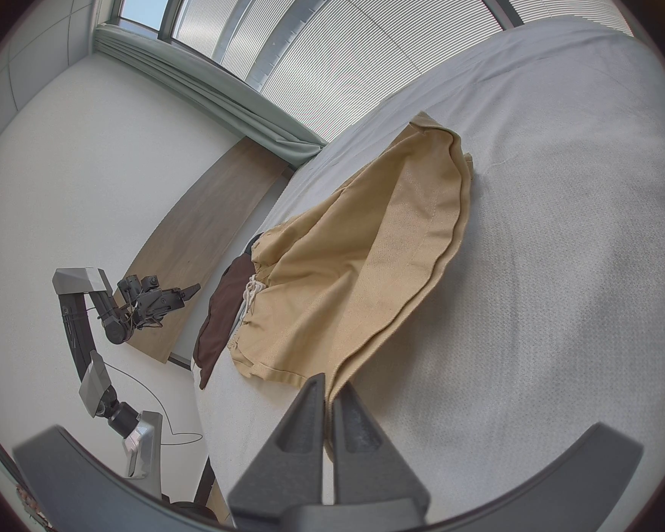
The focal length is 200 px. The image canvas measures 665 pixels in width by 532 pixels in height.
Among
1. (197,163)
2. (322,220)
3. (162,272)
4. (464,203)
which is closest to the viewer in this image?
(464,203)

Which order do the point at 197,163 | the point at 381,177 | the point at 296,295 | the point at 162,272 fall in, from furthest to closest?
1. the point at 197,163
2. the point at 162,272
3. the point at 296,295
4. the point at 381,177

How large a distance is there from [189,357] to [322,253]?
1.016 metres

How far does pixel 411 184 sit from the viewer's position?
0.135 m

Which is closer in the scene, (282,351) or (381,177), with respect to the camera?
(381,177)

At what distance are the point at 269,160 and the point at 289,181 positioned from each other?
23.1cm

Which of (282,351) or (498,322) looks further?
(282,351)

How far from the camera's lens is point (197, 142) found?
1.025 metres

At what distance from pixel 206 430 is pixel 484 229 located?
21.77 inches

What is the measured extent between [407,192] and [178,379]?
114.6 centimetres

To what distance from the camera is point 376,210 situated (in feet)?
0.570

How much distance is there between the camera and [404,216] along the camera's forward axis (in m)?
0.133

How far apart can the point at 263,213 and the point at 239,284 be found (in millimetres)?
785

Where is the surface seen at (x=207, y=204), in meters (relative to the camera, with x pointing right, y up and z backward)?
(-0.718, 0.357, -0.985)

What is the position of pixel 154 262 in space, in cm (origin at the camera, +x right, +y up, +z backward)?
(-89.0, 2.3, -76.5)

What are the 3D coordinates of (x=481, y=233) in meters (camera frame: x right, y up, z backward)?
(0.112, 0.025, -0.126)

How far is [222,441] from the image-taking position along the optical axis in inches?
8.69

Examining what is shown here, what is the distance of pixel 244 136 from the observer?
120.3 cm

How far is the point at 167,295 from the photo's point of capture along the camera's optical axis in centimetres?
33.9

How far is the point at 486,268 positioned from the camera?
0.365 ft

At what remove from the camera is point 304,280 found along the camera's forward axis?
0.291 meters

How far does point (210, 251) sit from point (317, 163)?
2.375ft

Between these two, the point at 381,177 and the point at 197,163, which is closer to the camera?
the point at 381,177
